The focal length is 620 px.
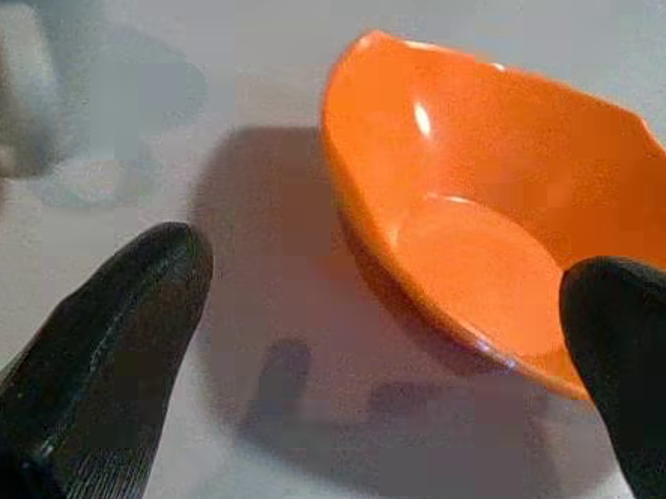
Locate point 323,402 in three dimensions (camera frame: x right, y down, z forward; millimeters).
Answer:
(-2, 50, 203)

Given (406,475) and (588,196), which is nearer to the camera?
(406,475)

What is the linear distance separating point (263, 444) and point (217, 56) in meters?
0.214

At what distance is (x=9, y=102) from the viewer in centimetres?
18.8

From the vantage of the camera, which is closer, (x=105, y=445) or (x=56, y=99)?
(x=105, y=445)

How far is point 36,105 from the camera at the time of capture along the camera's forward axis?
0.192m

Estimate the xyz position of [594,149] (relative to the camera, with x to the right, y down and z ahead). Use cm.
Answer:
(12.6, -4.8, 29.0)

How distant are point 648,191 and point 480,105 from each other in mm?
88

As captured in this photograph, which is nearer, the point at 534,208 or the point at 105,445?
the point at 105,445

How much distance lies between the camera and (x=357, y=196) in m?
0.192

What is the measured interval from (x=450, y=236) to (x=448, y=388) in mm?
75

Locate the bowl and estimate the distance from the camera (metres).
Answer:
[511,239], 0.286 metres

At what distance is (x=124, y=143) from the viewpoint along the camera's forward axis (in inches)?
9.97

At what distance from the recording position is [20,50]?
0.175 m

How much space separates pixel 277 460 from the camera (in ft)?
0.604

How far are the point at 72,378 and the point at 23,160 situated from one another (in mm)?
175

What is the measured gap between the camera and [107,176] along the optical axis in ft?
0.780

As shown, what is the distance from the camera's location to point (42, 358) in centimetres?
6.6
